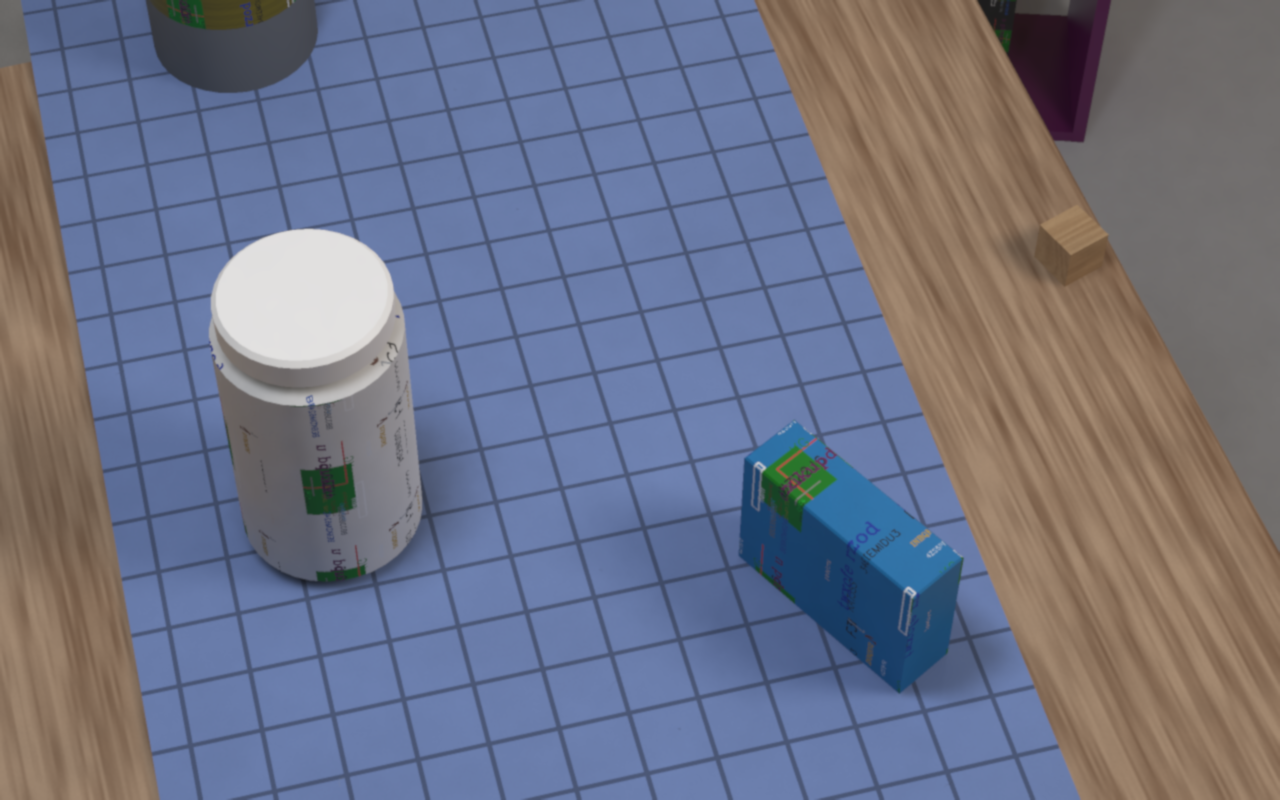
Does the surface at (611, 65) appear closer to the camera than the box near (848, 555) in this picture? Format: JSON
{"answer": false}
Please tell me the depth of the cube near (1071, 245) as seen from the camera. [cm] Format: JSON
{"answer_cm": 117.2}
Quick one: depth of the jar near (317, 403) in cm? Format: JSON
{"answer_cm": 99.0}
